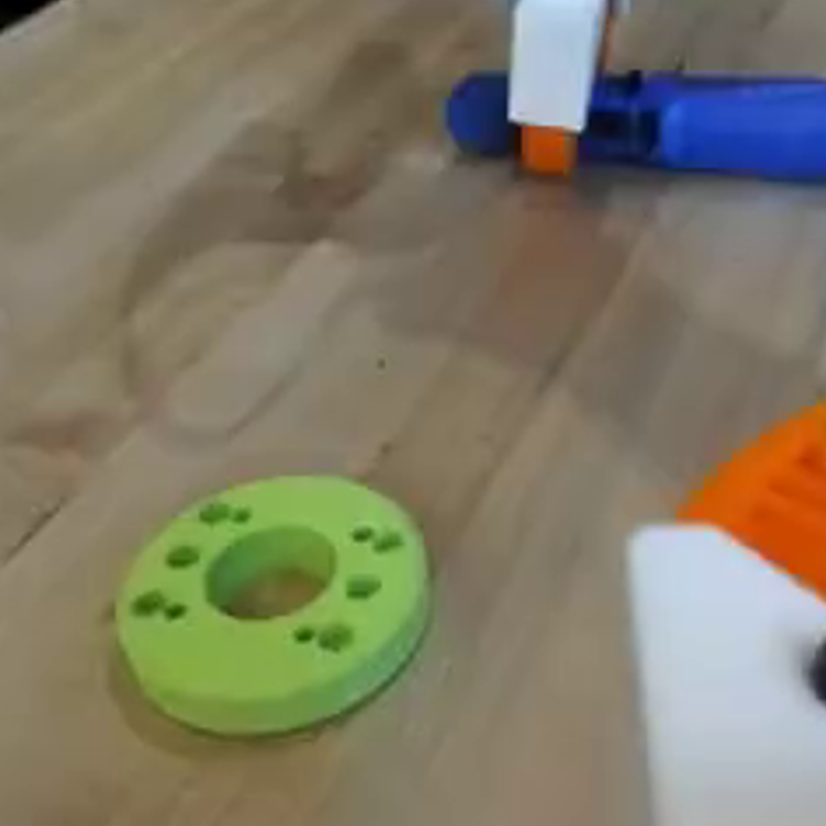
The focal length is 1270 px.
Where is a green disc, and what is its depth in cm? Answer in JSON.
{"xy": [278, 582], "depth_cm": 38.5}
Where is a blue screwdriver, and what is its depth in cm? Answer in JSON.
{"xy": [768, 127], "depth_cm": 56.1}
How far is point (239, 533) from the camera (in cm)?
38.4
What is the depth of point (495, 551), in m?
0.400
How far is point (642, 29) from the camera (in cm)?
74.1
